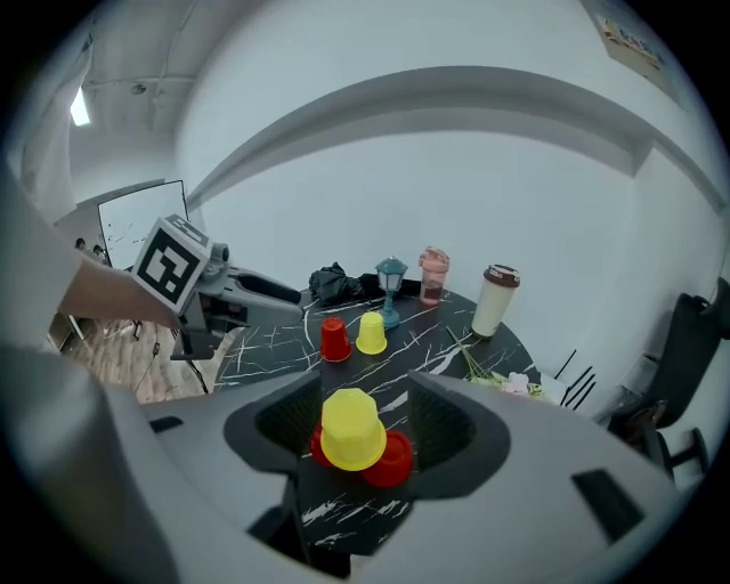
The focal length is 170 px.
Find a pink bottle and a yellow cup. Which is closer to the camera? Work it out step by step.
Pink bottle: pixel (435, 262), depth ≈ 50.7 cm
Yellow cup: pixel (371, 341), depth ≈ 37.4 cm
Compare the depths: 37.4 < 50.7
Closer to the camera: yellow cup
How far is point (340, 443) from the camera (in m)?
0.114
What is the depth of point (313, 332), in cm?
44.9
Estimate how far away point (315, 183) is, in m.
0.784
